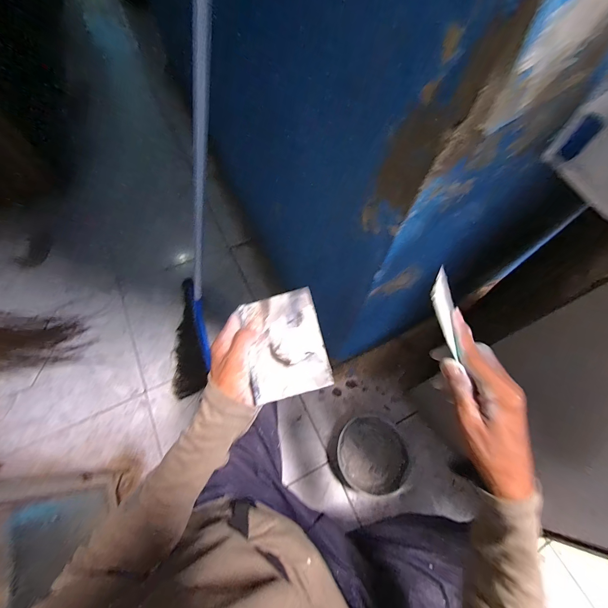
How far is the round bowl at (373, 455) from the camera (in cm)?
77.0
